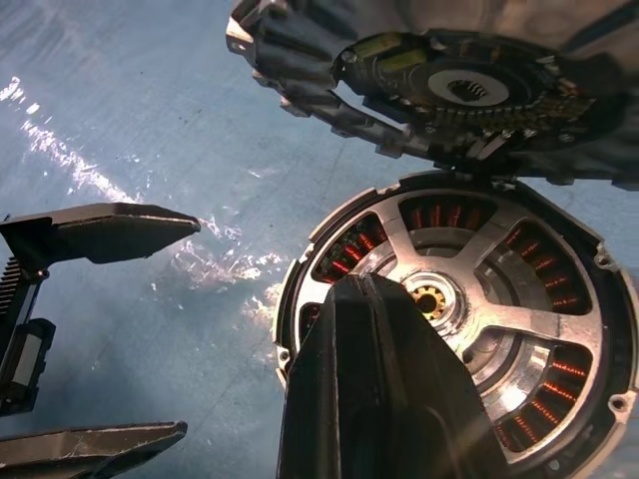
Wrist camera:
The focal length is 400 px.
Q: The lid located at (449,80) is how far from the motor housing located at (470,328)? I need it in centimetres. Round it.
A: Straight line: 7 cm.
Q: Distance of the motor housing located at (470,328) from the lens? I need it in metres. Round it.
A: I'd estimate 0.11 m.
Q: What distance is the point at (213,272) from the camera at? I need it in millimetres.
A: Approximately 198 mm.
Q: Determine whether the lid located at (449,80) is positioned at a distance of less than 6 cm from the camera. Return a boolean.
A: False
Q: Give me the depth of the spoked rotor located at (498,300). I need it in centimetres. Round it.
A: Close to 11 cm.
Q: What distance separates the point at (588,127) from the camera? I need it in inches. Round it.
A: The depth is 3 in.
